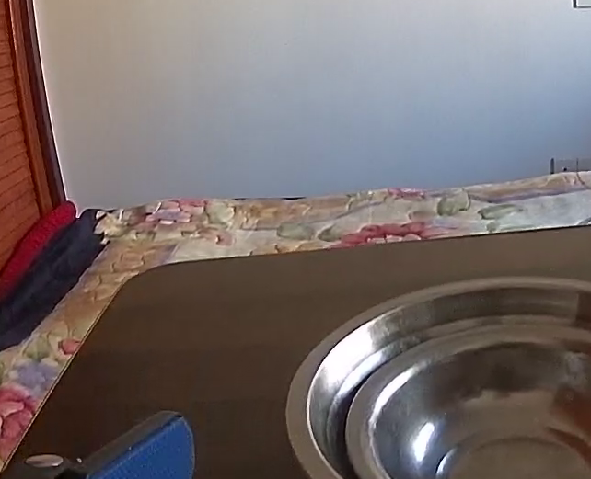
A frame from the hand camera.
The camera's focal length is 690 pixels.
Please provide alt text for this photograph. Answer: Nested metal bowls rest on a dark surface in front of floral fabric and a pale wall.
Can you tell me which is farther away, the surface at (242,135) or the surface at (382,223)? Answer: surface at (242,135)
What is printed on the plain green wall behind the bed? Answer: Nothing; the wall is pale, not green.
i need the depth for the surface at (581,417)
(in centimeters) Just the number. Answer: 26
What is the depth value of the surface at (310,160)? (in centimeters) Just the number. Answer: 223
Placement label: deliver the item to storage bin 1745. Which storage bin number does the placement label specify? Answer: Bin 1745.
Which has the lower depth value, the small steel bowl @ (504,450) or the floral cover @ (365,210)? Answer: small steel bowl
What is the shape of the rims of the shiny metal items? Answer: Round.
